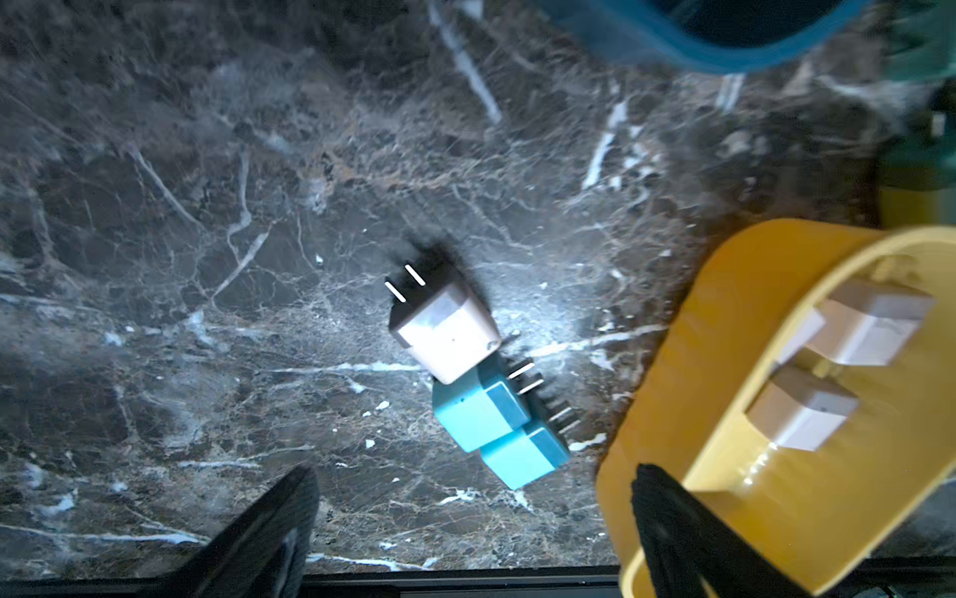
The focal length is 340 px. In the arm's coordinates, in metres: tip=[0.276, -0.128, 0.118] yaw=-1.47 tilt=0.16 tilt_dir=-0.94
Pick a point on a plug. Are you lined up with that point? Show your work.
Plug: at (439, 320)
Spot straight below the gripper: (450, 340)
Error right in the image ≈ -0.005 m
Error up in the image ≈ 0.012 m
Image right, in the arm's axes = (cos(yaw), sin(yaw)) = (cos(-1.47), sin(-1.47)) = (0.101, -0.995)
Image up, in the arm's axes = (-sin(yaw), cos(yaw)) = (0.995, 0.101)
Move = error right · image right + error up · image up = -0.005 · (0.101, -0.995) + 0.012 · (0.995, 0.101) = (0.011, 0.006) m
New position = tip + move = (0.276, -0.128) + (0.011, 0.006) = (0.287, -0.122) m
Distance to move = √(0.011² + 0.006²) = 0.013 m
Lined up (within 0.02 m)? 0.013 < 0.02, so yes
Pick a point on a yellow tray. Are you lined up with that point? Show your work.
Yellow tray: at (814, 507)
Spot straight below the gripper: (450, 340)
Error right in the image ≈ 0.241 m
Error up in the image ≈ -0.130 m
Image right, in the arm's axes = (cos(yaw), sin(yaw)) = (cos(-1.47), sin(-1.47)) = (0.101, -0.995)
Image up, in the arm's axes = (-sin(yaw), cos(yaw)) = (0.995, 0.101)
Move = error right · image right + error up · image up = 0.241 · (0.101, -0.995) + (-0.130) · (0.995, 0.101) = (-0.105, -0.253) m
New position = tip + move = (0.276, -0.128) + (-0.105, -0.253) = (0.171, -0.381) m
Distance to move = √((-0.105)² + (-0.253)²) = 0.274 m
Lined up (within 0.02 m)? 0.274 ≥ 0.02, so no
